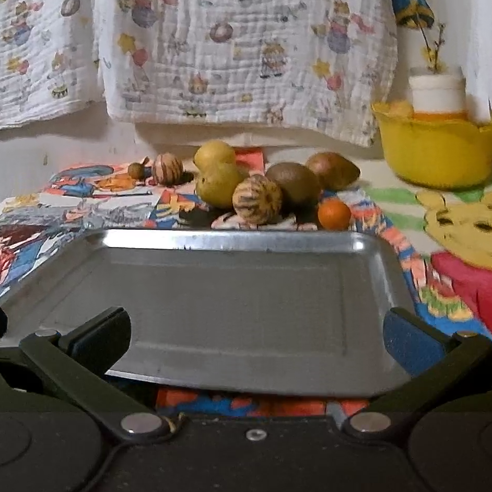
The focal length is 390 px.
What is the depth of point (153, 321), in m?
0.27
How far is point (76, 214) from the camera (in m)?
0.47
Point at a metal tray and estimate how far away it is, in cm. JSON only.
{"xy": [265, 312], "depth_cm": 27.3}
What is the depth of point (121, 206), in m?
0.49
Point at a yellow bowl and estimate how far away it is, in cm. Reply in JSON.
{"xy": [436, 154], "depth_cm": 45.7}
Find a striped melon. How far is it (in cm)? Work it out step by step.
Position in the image: (256, 199)
Endpoints: (232, 199), (281, 199)
Size in pixels = 281 - 232 = 49 px
Physical size: about 5.3 cm
Distance from the camera = focal length * physical size / size in pixels = 390 * 5.3 / 49 = 42.2 cm
